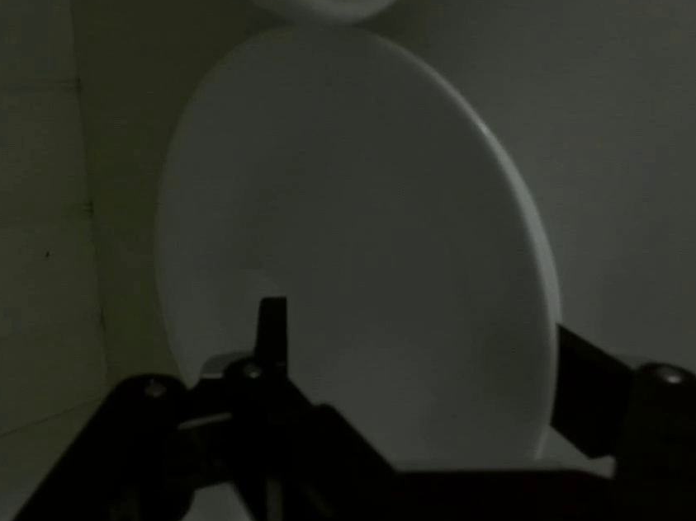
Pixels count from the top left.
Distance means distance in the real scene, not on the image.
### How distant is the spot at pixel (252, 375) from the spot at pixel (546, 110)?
4.4 in

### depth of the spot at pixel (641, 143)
6.4 in

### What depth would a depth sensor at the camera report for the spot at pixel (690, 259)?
6.3 in

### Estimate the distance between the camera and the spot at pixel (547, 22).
6.7 in

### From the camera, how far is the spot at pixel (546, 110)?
6.9 in

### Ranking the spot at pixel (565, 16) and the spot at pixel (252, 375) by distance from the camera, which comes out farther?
The spot at pixel (565, 16)

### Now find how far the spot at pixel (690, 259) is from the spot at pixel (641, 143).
1.2 in

